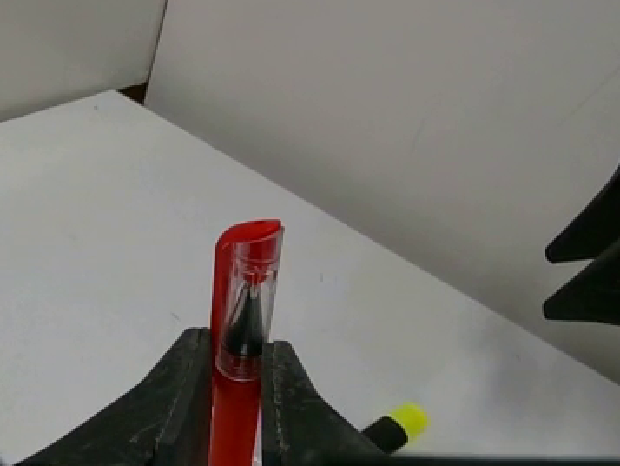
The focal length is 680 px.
(1) Need to know the nearer one: the surface at column 125, row 237 or the surface at column 474, row 183.
Solution: the surface at column 125, row 237
(2) Compared with the surface at column 275, row 93, is the surface at column 75, row 141 farther from the camera? Yes or no?
Solution: no
(3) How far apart are the surface at column 275, row 93 and the surface at column 125, row 237 in real space, point to point? Roughly is fine. Write numbers in words.
Solution: three hundred nine millimetres
